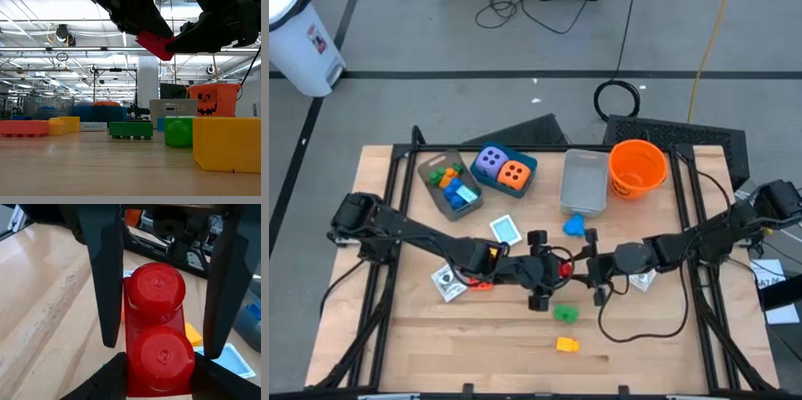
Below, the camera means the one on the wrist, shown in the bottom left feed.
Input: Planning a pinch grasp on the red two-stud plastic brick at pixel <156, 329>: how wide is it? [meters]
Output: 0.028 m.
Input: Guess the length of the red two-stud plastic brick at pixel <156, 329>. [meters]
Output: 0.060 m.
Input: The red two-stud plastic brick at pixel <156, 329> is how far from the camera? [meters]
Output: 0.089 m.
